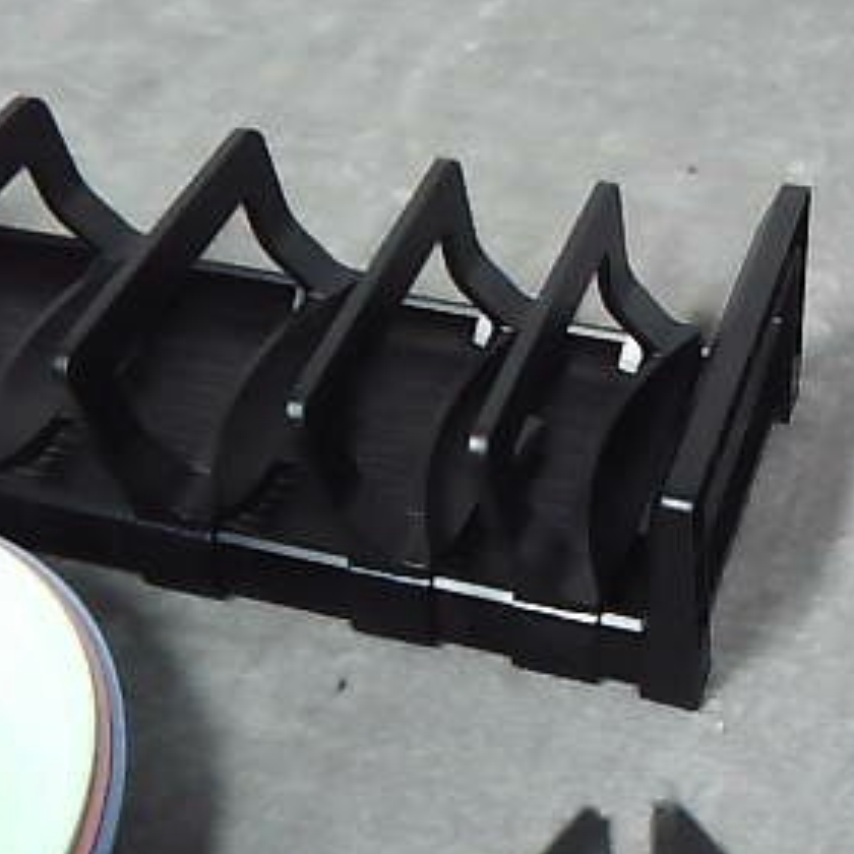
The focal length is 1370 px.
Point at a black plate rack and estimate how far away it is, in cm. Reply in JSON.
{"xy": [483, 468], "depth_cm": 31.3}
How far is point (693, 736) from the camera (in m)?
0.345
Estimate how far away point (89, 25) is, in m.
0.579
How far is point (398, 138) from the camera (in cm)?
51.8
